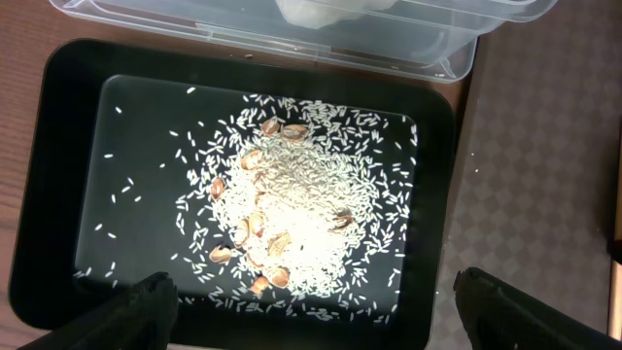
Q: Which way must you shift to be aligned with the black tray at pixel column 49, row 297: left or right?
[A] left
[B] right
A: A
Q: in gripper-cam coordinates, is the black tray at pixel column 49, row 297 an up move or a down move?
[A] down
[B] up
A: A
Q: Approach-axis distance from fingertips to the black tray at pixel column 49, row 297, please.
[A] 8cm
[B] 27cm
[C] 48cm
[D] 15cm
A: A
